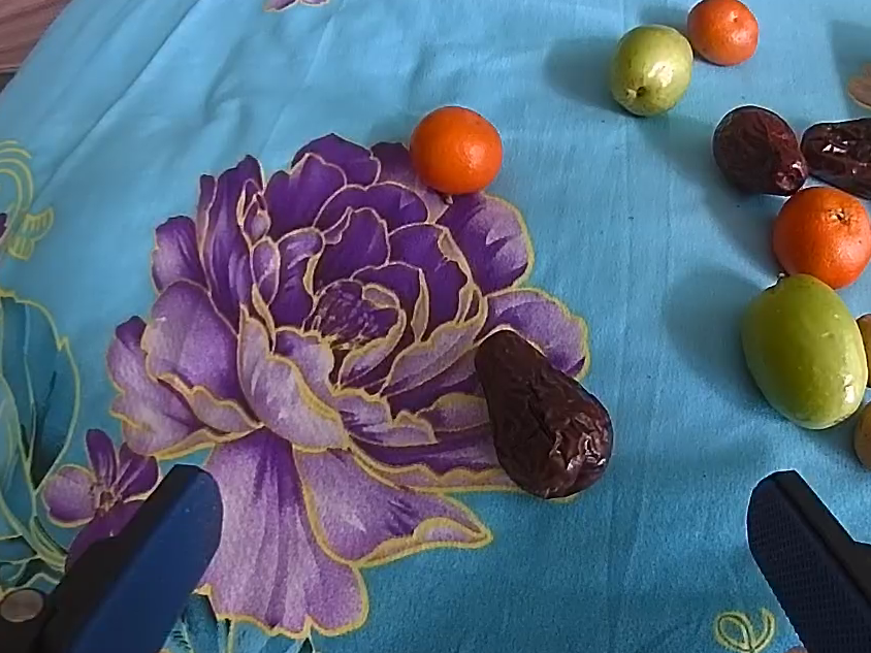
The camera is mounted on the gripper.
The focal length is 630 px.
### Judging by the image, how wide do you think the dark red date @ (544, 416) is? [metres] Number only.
0.031

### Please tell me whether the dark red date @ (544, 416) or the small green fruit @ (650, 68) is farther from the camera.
small green fruit

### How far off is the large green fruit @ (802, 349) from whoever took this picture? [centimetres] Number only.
17.4

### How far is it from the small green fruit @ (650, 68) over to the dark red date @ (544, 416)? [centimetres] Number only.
15.3

